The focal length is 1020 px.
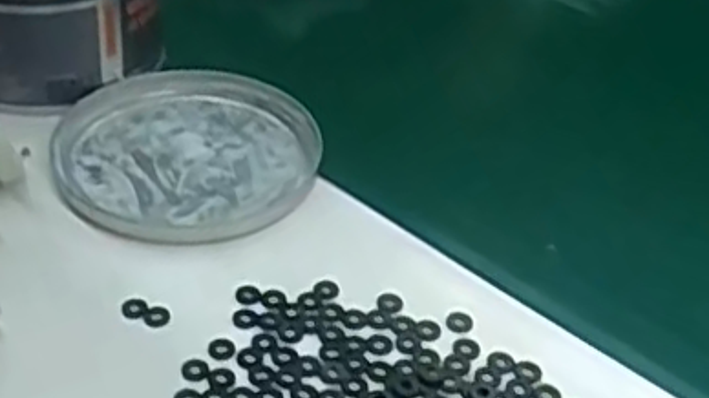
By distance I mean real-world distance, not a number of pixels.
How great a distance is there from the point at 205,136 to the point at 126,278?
116 millimetres

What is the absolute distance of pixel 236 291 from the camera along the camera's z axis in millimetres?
427

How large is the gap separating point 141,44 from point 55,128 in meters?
0.076

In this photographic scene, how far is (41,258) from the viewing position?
436mm

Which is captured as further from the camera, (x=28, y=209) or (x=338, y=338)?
(x=28, y=209)

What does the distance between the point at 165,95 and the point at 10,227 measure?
0.126 meters

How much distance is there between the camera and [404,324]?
423mm

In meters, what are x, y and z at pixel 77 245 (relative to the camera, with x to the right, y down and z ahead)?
(-0.122, 0.021, 0.443)

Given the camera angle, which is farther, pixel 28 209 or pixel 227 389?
pixel 28 209

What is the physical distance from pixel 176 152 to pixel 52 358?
0.141 metres

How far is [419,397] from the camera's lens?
1.284ft

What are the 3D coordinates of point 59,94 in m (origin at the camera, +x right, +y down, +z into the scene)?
(-0.154, -0.055, 0.522)

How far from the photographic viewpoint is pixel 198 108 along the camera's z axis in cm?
54.0

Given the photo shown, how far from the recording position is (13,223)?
1.477 feet

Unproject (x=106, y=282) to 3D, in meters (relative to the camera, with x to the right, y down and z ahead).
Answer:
(-0.104, 0.035, 0.423)

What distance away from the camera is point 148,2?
0.530 meters

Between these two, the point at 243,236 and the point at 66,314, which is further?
the point at 243,236

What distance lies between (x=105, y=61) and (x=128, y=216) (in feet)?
0.339

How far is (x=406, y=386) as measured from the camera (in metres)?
0.395

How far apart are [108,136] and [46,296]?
0.385ft

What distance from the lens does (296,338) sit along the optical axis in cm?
41.3
